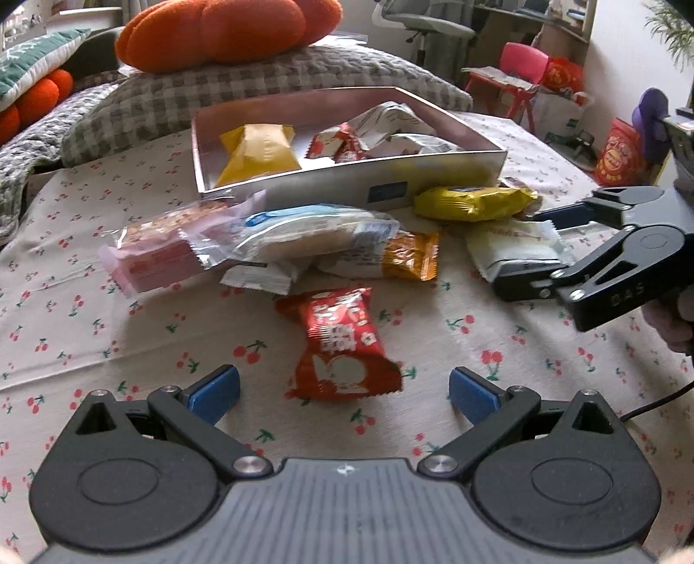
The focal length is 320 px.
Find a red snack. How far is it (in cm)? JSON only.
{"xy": [343, 363], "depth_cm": 13.1}
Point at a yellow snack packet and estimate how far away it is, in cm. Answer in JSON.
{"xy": [259, 149], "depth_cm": 21.4}
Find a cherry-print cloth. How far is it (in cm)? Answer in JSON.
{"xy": [73, 336], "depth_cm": 15.4}
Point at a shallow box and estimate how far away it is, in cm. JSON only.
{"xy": [389, 183], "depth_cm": 21.7}
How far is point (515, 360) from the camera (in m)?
0.159
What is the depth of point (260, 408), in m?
0.142
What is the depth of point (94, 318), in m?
0.164
